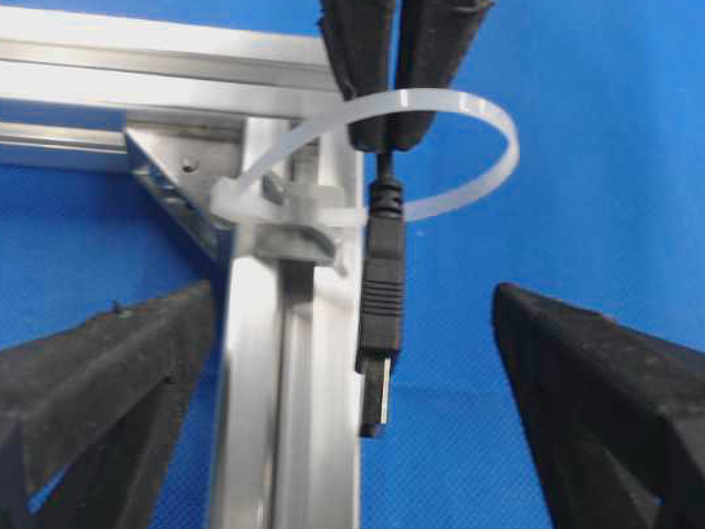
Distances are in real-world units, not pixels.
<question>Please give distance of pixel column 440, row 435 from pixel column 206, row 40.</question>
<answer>around 11.4 centimetres</answer>
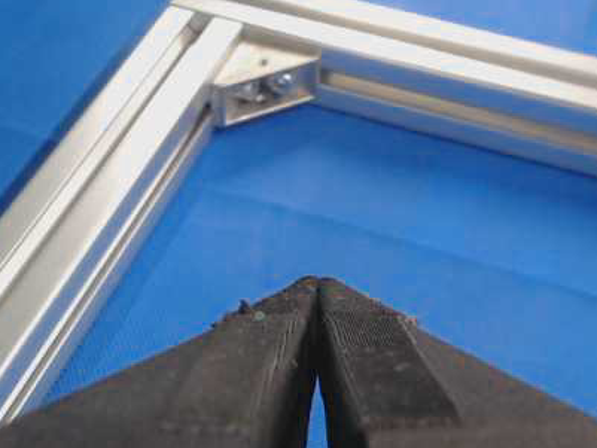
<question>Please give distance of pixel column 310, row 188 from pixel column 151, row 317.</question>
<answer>around 7.4 centimetres</answer>
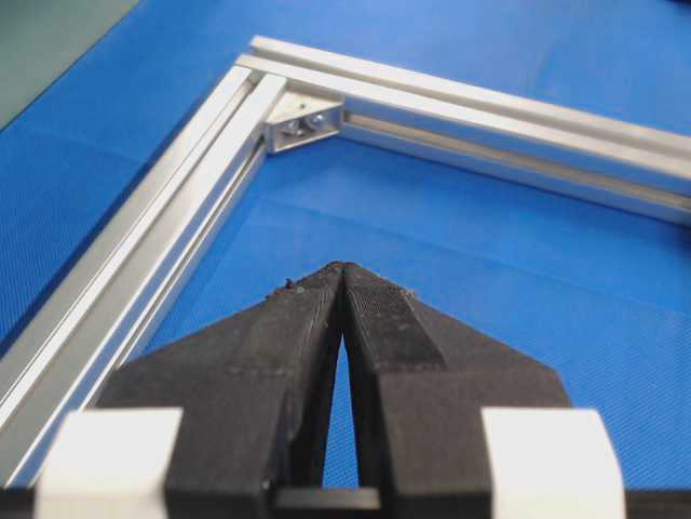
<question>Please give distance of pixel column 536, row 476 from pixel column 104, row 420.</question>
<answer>around 4.2 centimetres</answer>
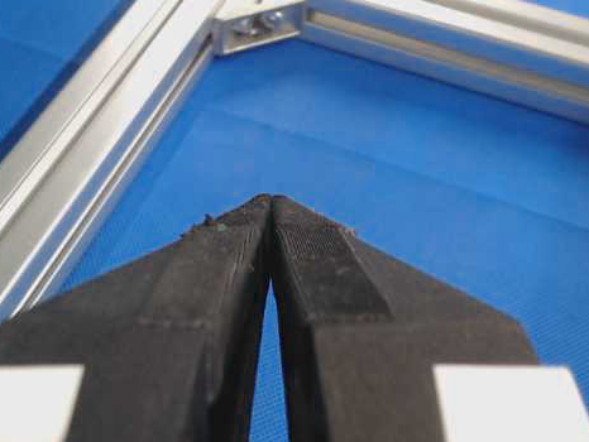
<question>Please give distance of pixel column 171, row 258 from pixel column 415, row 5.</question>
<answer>around 24.3 centimetres</answer>
